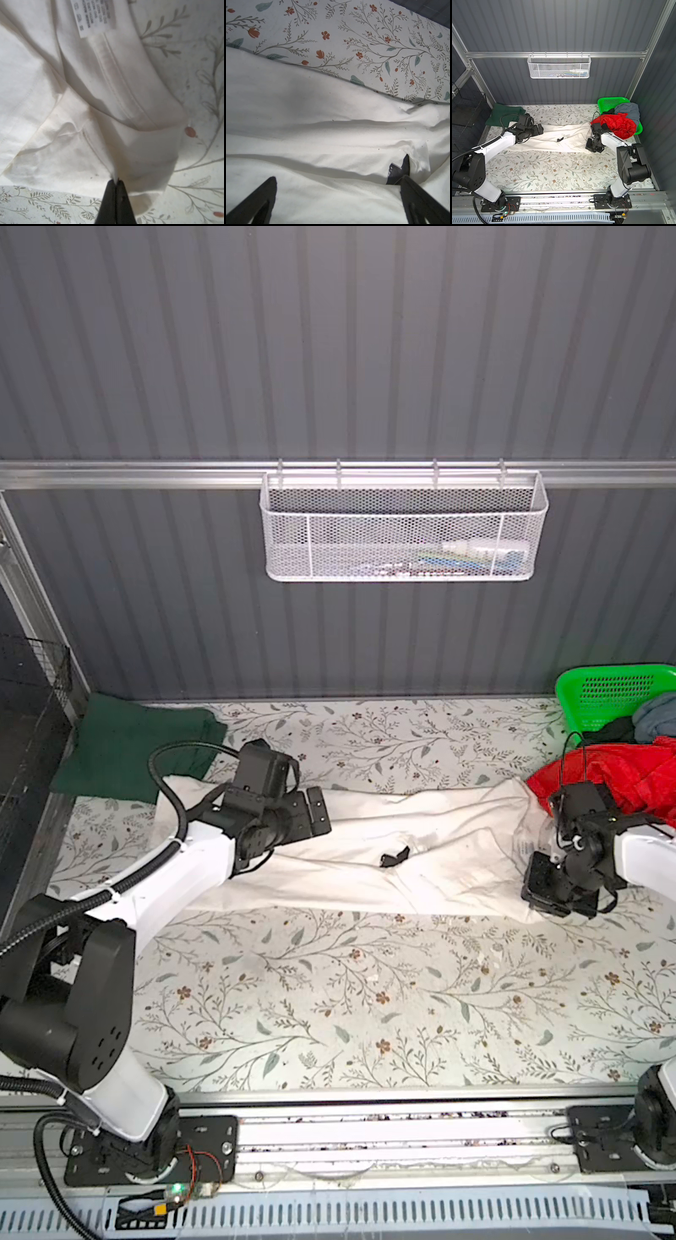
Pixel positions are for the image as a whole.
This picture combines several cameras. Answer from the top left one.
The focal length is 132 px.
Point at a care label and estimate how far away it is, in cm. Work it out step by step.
Location: (93, 16)
Endpoints: (75, 18), (111, 8)
Apparent size = √((111 − 75)² + (18 − 8)²) = 37 px
True size ≈ 2.1 cm
Depth = focal length × true size / apparent size = 132 × 2.1 / 37 = 7.5 cm
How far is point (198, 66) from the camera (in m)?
0.075
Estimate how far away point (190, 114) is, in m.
0.084
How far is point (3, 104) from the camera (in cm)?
9.7
